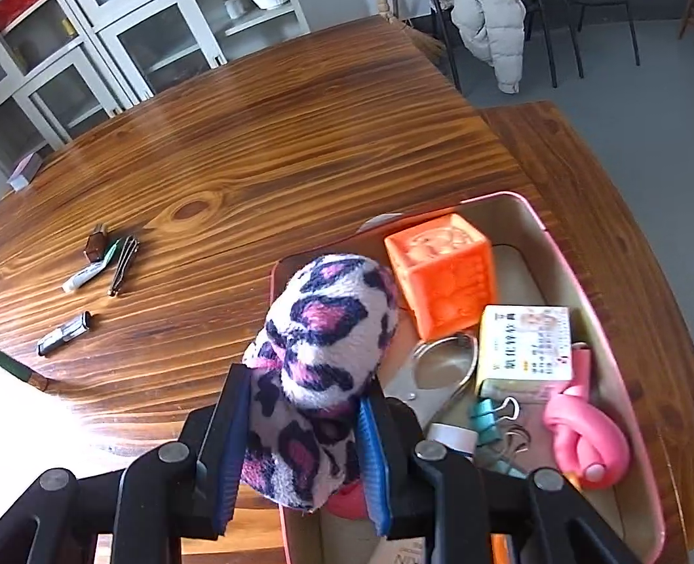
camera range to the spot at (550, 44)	57.7 inches
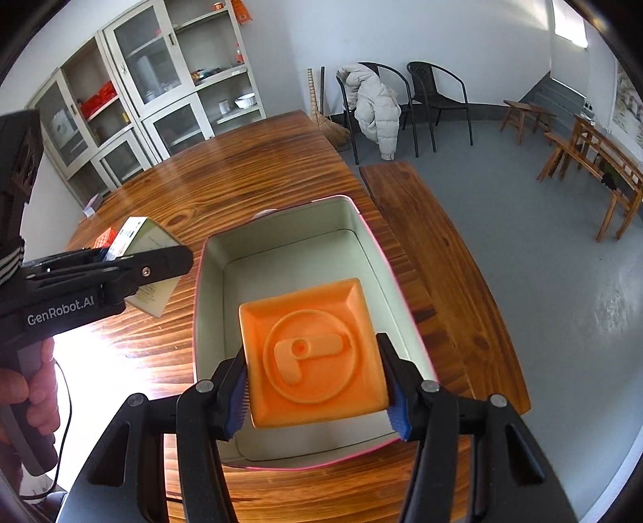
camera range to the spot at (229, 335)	9.9 inches
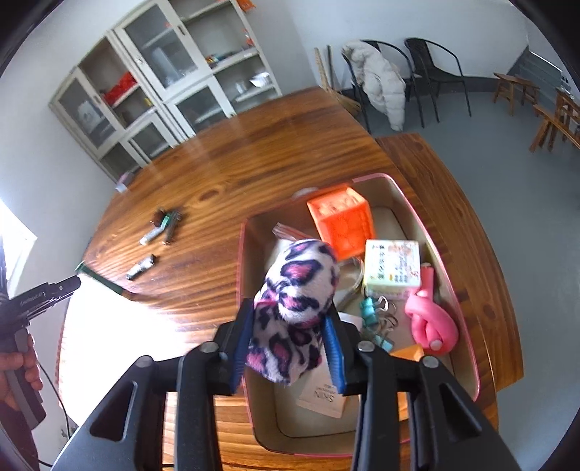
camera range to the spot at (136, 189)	25.9 inches
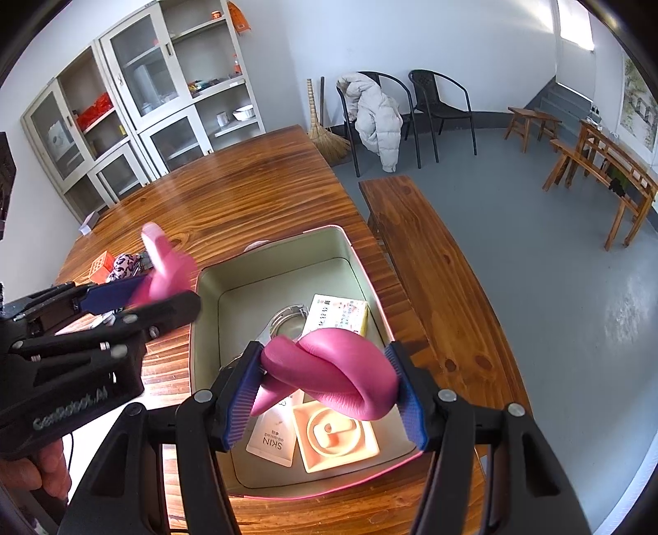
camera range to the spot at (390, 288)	11.1 inches
